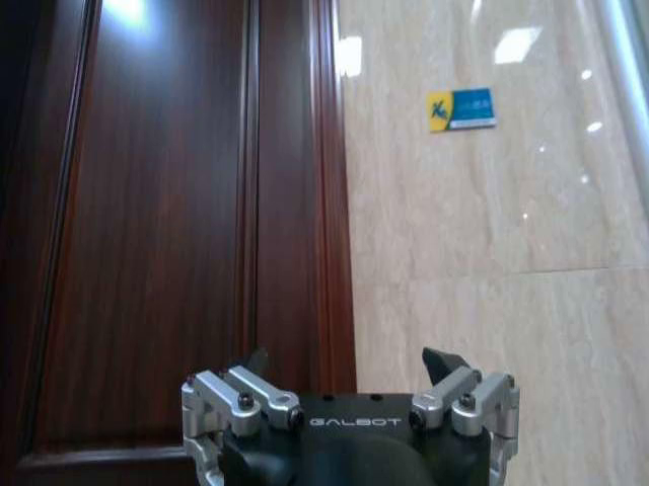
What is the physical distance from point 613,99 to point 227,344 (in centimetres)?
77.2

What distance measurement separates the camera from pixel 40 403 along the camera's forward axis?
61.5 centimetres

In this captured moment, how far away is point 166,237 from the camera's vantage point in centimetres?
67.1

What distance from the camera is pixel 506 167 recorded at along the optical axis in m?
0.56

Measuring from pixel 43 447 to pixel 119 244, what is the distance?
0.30 m

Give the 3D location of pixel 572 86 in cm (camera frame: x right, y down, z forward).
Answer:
(44.0, -21.7, 59.0)

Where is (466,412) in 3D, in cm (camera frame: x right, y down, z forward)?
(5.1, 4.6, 12.0)

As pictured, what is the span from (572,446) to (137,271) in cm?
77.9

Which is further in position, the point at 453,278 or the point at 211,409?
the point at 453,278

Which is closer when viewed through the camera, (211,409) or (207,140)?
(211,409)

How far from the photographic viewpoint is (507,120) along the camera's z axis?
0.58 metres

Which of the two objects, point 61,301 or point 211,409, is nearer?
point 211,409

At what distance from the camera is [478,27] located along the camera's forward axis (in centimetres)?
62.5

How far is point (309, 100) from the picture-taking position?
60.4cm

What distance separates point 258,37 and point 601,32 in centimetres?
69.0

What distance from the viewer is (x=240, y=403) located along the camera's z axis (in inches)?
4.91

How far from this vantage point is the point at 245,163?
0.70 meters

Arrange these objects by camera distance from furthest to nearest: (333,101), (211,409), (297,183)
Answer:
(297,183) > (333,101) > (211,409)

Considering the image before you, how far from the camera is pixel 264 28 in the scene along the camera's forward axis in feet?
2.51

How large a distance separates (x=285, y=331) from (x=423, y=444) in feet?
1.72

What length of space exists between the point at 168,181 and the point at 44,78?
0.39 metres

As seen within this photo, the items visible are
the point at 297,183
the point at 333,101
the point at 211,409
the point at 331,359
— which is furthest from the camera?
the point at 297,183

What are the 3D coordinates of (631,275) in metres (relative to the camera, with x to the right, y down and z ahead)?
(0.478, 0.034, 0.516)
